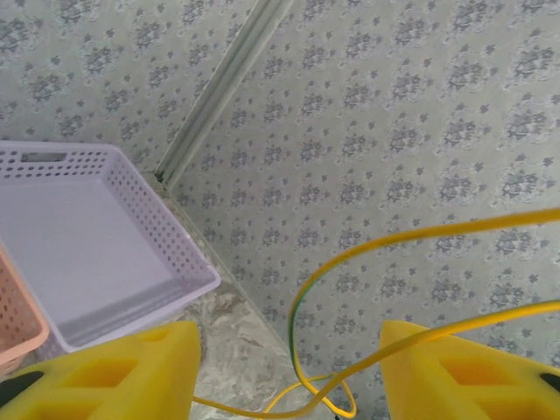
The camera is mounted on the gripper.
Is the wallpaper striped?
No, the wallpaper has a floral pattern.
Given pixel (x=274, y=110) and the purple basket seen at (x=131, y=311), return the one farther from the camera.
Pixel (x=274, y=110)
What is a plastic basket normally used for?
It is normally used for holding and organizing small items.
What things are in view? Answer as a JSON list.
["lavender basket", "orange basket", "yellow cable", "yellow gripper fingers", "floral wallpaper", "marbled surface"]
